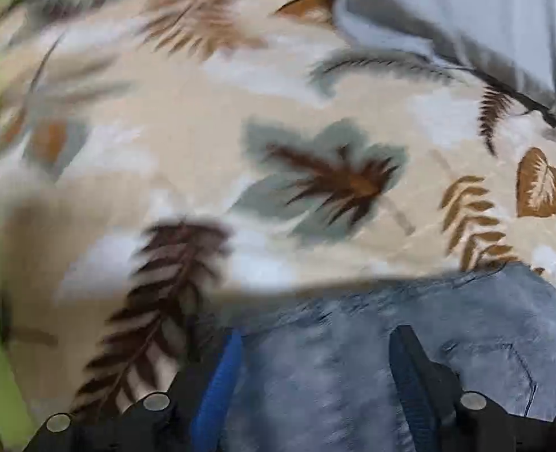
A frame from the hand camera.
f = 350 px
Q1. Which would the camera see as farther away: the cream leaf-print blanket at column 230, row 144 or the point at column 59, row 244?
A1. cream leaf-print blanket at column 230, row 144

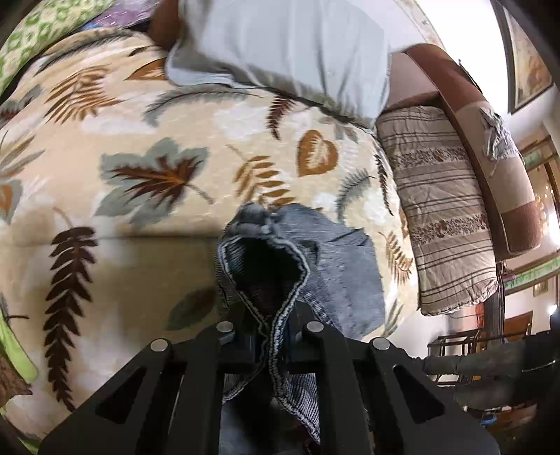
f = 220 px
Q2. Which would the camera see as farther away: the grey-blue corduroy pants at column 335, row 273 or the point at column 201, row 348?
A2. grey-blue corduroy pants at column 335, row 273

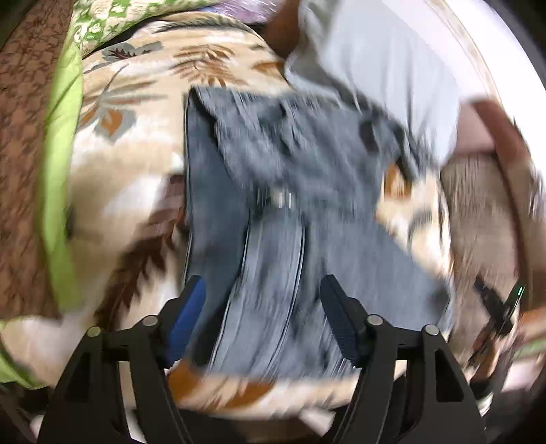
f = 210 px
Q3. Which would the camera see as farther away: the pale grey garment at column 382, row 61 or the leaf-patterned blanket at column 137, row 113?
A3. pale grey garment

